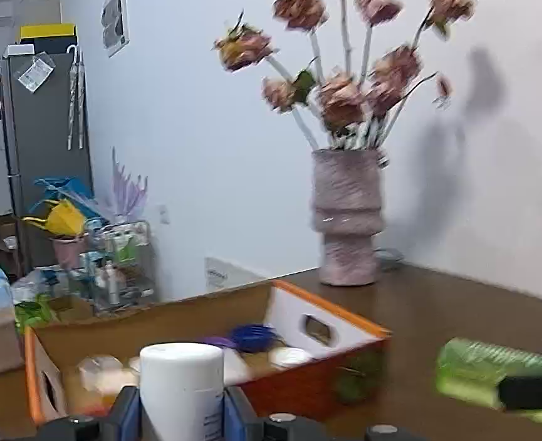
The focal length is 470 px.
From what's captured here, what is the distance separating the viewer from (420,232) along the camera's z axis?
0.967 meters

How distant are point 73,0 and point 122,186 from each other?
1.610 metres

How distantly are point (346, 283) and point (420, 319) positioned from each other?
192 mm

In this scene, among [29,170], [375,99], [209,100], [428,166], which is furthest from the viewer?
[29,170]

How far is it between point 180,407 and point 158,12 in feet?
6.630

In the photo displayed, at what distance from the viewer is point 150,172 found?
2.176 metres

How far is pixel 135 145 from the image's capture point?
229.3 cm

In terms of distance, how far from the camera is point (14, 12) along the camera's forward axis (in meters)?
3.620

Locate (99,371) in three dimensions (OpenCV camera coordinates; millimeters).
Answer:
(-188, 166, 476)

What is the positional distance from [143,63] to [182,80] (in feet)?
1.363

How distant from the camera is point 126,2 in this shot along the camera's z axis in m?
2.121

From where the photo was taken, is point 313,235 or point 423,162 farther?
point 313,235

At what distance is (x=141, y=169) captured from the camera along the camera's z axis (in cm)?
227.4

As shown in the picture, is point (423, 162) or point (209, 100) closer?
point (423, 162)

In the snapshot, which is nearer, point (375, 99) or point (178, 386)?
point (178, 386)

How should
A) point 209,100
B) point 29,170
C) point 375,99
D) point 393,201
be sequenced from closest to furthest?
1. point 375,99
2. point 393,201
3. point 209,100
4. point 29,170

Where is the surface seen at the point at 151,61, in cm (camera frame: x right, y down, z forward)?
(-51.0, -73.1, 199.8)

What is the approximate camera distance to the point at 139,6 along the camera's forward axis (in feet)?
6.605

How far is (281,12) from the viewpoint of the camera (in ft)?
2.073

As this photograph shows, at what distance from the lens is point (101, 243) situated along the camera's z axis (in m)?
2.154

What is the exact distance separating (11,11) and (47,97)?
6.157 ft

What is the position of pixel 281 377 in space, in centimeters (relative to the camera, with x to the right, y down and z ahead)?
(1.1, 13.0, 37.7)

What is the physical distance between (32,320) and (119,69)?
1.479 metres
